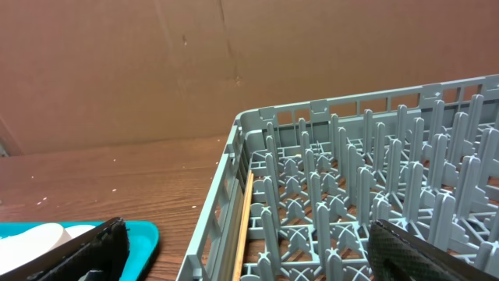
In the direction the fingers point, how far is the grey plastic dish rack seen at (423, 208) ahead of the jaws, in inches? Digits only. 7.0
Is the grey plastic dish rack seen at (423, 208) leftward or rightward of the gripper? right
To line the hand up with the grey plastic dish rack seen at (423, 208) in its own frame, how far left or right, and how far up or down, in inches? right 8.6; down 5.3
